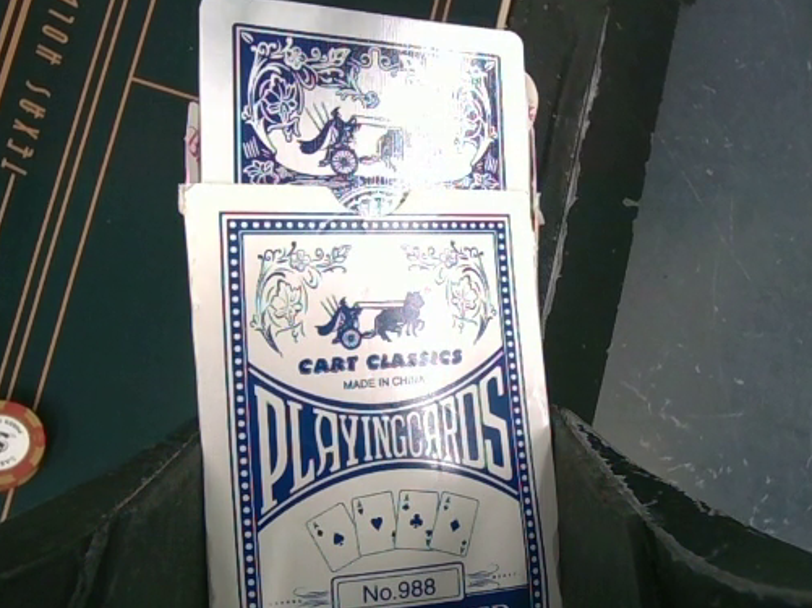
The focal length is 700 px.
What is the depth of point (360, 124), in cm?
12.7
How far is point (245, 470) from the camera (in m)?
0.11
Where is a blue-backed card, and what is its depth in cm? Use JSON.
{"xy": [365, 104], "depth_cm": 12.8}
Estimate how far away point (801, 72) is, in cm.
49.3
